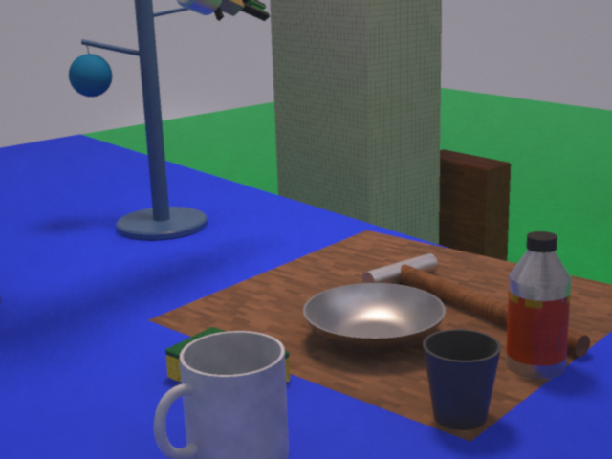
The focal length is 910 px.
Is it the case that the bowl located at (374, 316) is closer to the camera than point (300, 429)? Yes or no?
no
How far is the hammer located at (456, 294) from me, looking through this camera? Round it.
111 centimeters
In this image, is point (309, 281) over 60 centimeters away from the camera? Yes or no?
yes
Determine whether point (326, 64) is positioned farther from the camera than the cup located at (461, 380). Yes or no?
yes
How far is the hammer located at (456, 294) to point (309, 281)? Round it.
21 centimeters
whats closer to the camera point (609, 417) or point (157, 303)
point (609, 417)
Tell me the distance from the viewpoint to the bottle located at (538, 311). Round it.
92 centimeters
